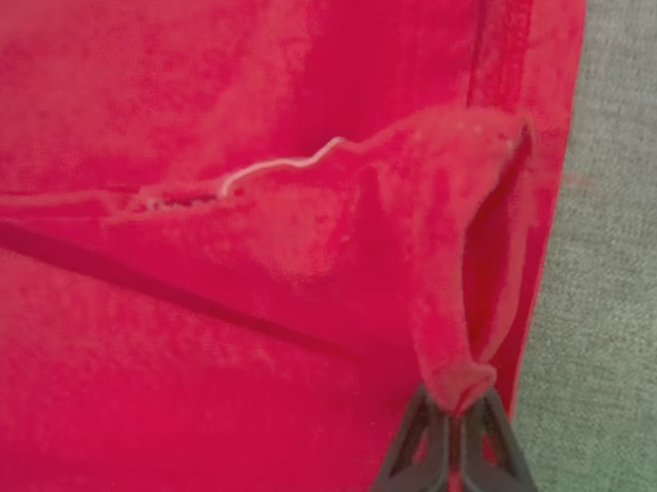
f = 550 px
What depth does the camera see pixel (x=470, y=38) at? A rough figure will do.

11 cm

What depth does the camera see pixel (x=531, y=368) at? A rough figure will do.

10 cm

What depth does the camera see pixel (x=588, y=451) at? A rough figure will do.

10 cm

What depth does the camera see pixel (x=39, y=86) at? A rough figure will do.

14 cm

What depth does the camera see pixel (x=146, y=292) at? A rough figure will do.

12 cm

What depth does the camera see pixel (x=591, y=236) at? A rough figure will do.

10 cm

